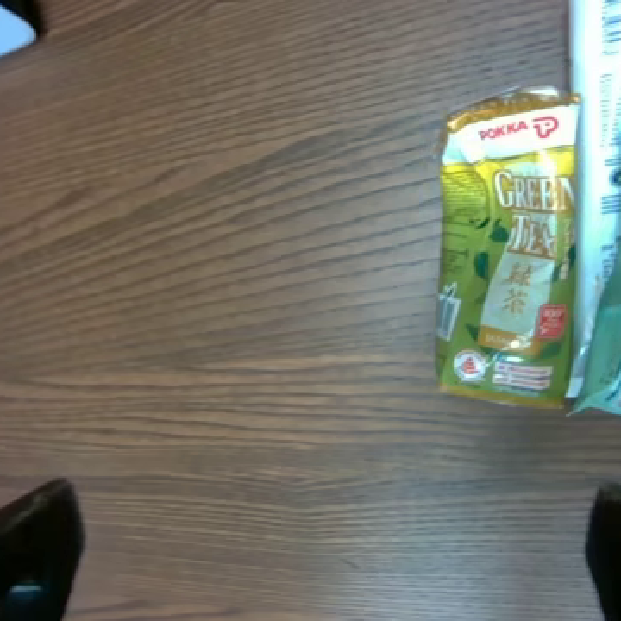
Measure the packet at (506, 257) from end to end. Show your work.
Real size: about 12.8 cm
Opposite edges: (502, 401), (511, 93)
Apparent size = sqrt((511 - 502)^2 + (401 - 93)^2) = 308 px
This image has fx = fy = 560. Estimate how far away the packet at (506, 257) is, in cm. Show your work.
Distance from the camera = focal length * real size / apparent size = 560 * 12.8 / 308 = 23.3 cm
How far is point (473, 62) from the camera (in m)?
0.269
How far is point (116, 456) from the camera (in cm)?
37.6
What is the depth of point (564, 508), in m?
0.285
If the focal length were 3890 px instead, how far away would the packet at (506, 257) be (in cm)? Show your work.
Distance from the camera = focal length * real size / apparent size = 3890 * 12.8 / 308 = 161.7 cm
